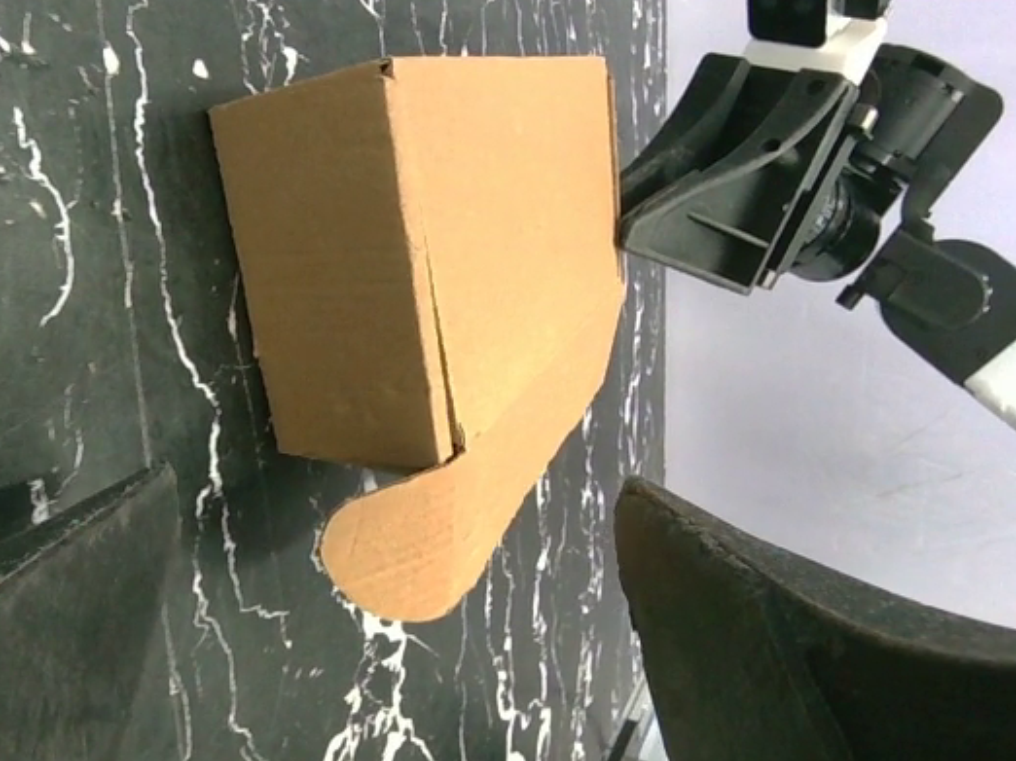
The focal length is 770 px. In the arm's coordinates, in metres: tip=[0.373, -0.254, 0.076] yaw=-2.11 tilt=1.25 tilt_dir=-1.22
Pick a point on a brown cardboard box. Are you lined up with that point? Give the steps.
Brown cardboard box: at (425, 201)
Going straight down, the gripper lands at: (167, 472)
Gap right in the picture ≈ 0.025 m
Gap up in the picture ≈ 0.062 m
Picture right, in the arm's axes = (cos(yaw), sin(yaw)) = (cos(-2.11), sin(-2.11)) = (-0.513, -0.858)
Picture up, in the arm's axes = (-sin(yaw), cos(yaw)) = (0.858, -0.513)
Move = gap right * picture right + gap up * picture up = 0.025 * (-0.513, -0.858) + 0.062 * (0.858, -0.513) = (0.040, -0.053) m
New position = tip + move = (0.373, -0.254) + (0.040, -0.053) = (0.413, -0.307) m
Distance to move = sqrt(0.040^2 + (-0.053)^2) = 0.066 m
Lined up (within 0.02 m)? 0.066 >= 0.02, so no
